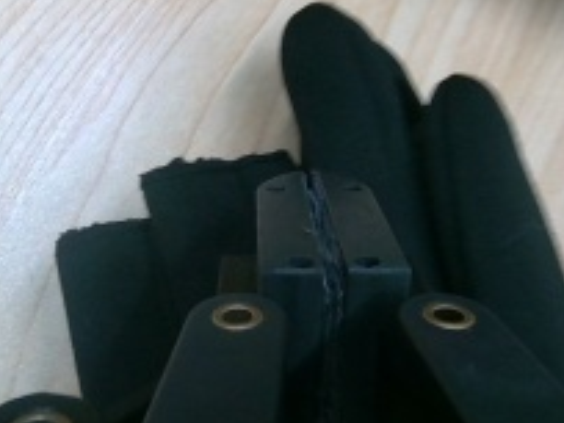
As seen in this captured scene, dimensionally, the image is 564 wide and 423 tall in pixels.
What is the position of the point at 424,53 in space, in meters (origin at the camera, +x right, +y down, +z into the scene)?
(0.039, -0.044, 0.169)

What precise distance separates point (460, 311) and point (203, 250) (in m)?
0.05

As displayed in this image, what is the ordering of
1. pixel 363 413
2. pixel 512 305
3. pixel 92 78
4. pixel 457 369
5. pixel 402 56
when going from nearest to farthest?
pixel 457 369, pixel 363 413, pixel 512 305, pixel 92 78, pixel 402 56

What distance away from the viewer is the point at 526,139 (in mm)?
165

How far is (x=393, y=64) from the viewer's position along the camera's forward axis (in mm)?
148

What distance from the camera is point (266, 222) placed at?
95mm

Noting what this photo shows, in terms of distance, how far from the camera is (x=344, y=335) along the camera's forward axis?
0.278 feet

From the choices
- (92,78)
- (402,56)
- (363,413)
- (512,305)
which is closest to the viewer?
(363,413)

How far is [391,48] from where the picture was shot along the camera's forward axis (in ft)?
0.55

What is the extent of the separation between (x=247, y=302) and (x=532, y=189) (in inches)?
3.16

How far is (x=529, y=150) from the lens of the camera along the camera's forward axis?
0.537ft

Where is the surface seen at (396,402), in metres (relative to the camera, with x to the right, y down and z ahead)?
(0.015, 0.025, 0.079)

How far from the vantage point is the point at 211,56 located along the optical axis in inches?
6.05

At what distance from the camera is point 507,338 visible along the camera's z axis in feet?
0.23

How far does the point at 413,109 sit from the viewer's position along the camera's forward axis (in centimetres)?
14.5

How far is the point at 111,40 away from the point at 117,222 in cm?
5.4

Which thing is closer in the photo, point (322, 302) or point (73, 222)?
point (322, 302)

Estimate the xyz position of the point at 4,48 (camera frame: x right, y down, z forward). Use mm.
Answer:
(-66, -39, 143)

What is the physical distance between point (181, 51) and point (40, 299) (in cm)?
7.0

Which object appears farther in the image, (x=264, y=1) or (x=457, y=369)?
(x=264, y=1)

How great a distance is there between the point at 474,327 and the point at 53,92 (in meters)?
0.11

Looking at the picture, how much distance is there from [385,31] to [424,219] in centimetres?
6.6

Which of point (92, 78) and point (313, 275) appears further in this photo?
point (92, 78)
